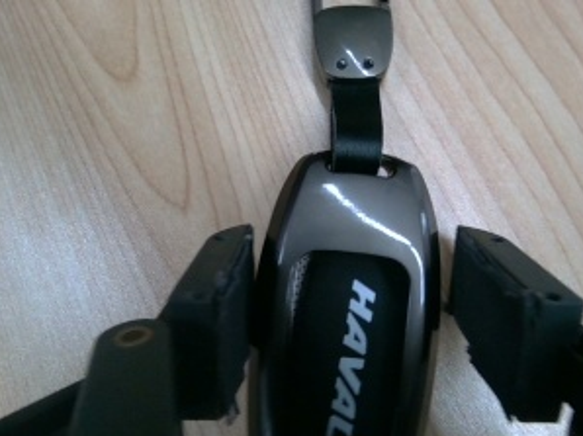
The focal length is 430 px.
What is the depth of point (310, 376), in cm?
8.0
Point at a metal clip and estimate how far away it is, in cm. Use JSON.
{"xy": [351, 26], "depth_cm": 10.8}
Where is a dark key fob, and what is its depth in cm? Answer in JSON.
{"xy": [345, 319], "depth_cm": 8.0}
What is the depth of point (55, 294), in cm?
11.0
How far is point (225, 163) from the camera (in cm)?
11.3
